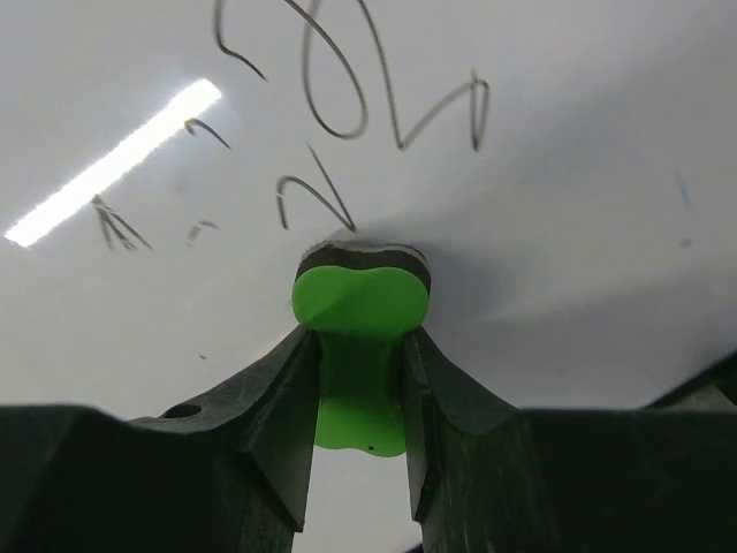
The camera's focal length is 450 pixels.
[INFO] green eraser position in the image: (358, 304)
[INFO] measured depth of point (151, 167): 131 millimetres
